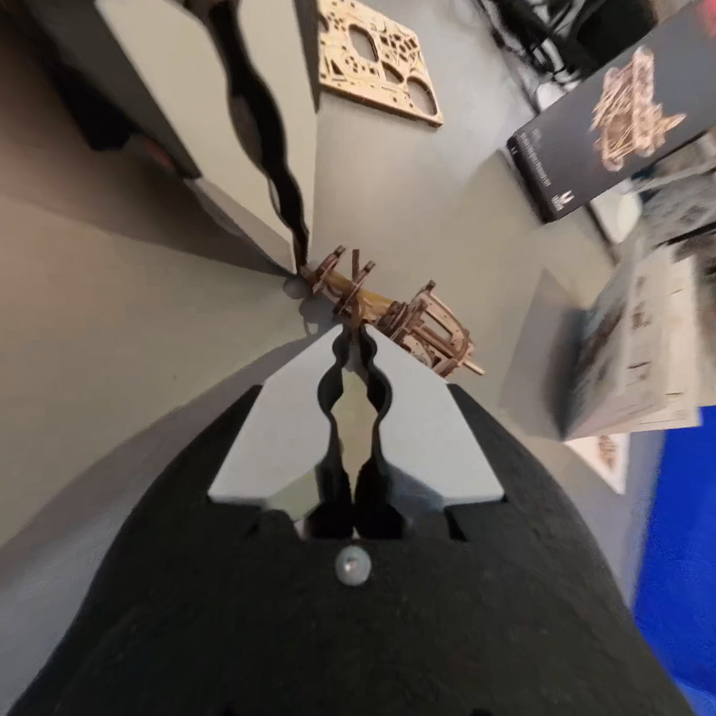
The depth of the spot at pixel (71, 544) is 10.4cm.
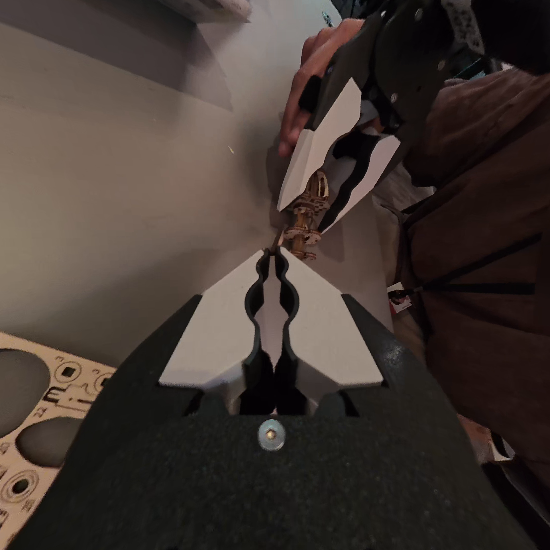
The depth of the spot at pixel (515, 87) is 31.6cm.
